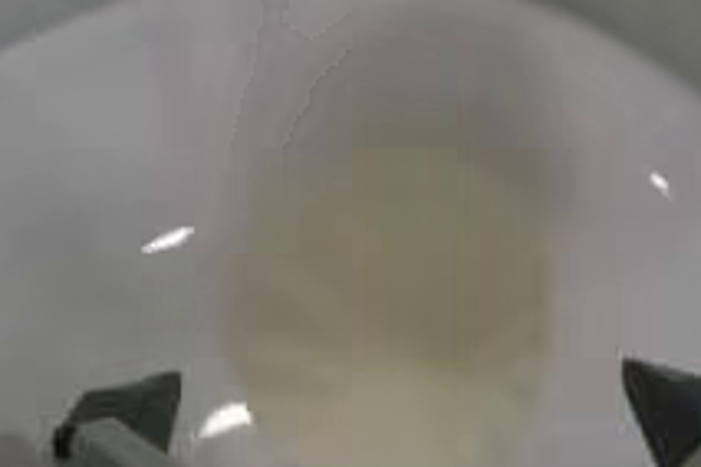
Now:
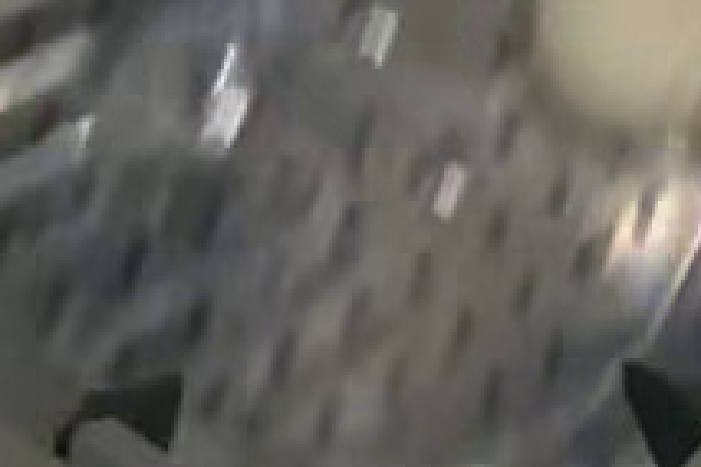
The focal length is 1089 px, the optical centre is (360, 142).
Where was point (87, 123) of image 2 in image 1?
out of view
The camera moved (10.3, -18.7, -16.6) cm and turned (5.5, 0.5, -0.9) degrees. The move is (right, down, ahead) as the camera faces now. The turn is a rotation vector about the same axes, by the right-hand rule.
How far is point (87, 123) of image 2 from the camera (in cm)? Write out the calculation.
Match in image 1: out of view, so can't triangulate
Depth by eye ≈ 30.9 cm
